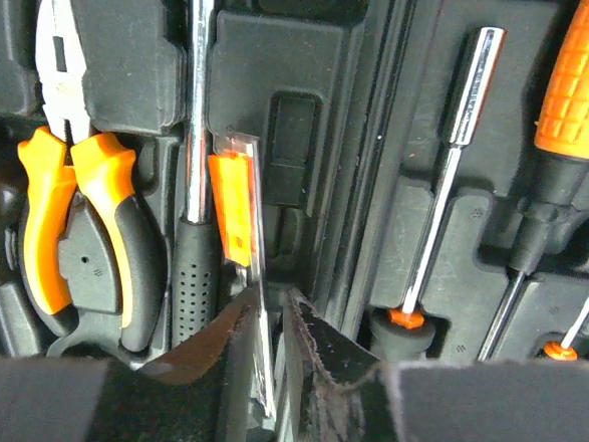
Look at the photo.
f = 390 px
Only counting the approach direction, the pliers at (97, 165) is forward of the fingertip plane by 0.025 metres.
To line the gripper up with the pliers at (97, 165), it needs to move 0.059 metres to the left.
